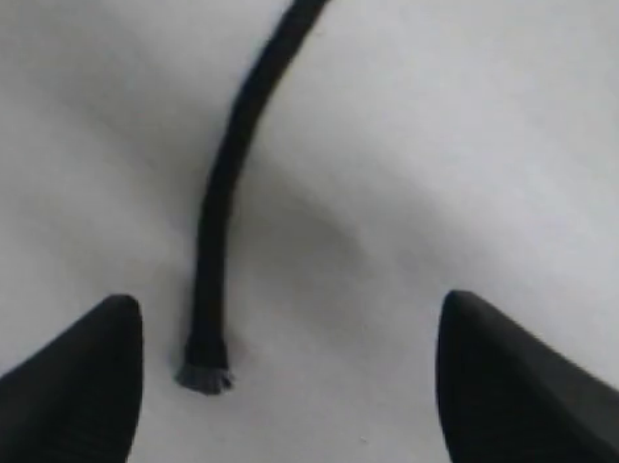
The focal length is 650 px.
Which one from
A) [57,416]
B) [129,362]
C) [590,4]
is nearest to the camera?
[57,416]

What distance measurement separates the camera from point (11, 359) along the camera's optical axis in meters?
0.166

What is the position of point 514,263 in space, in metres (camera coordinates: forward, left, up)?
(0.166, -0.050, -0.008)

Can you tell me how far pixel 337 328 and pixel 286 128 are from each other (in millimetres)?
52

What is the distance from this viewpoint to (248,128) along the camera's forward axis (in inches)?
6.16

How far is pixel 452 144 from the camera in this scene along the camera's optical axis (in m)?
0.159

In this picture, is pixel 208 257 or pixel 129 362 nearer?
pixel 129 362

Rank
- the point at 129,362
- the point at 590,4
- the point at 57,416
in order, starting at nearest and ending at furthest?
the point at 57,416 → the point at 129,362 → the point at 590,4

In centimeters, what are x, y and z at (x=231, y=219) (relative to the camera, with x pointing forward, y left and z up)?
(16.1, 2.0, 0.3)

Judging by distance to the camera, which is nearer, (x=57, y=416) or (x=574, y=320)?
(x=57, y=416)

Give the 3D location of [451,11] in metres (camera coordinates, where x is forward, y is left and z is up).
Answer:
(0.153, -0.033, 0.052)

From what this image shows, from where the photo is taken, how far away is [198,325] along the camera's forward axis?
0.541ft

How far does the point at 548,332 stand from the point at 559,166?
0.042 meters

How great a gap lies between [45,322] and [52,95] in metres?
0.057

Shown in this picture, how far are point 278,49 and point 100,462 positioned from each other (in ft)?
0.322

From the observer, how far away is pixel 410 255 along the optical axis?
6.47 inches

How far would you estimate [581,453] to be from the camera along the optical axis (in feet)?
0.238

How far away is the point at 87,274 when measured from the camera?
0.531 feet

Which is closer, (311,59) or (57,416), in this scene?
(57,416)

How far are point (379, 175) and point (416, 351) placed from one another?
0.046m

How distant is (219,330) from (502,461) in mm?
86

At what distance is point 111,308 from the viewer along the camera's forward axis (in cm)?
10.7

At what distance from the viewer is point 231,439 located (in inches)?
6.78
